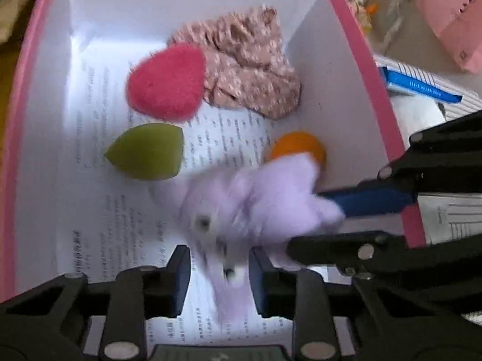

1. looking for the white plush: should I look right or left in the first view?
Right
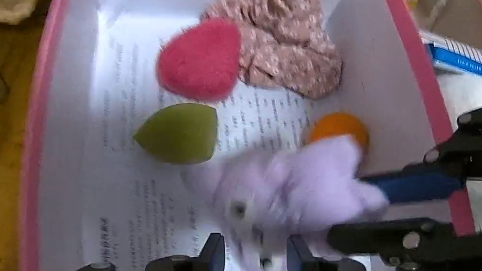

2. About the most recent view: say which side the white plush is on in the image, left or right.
Right
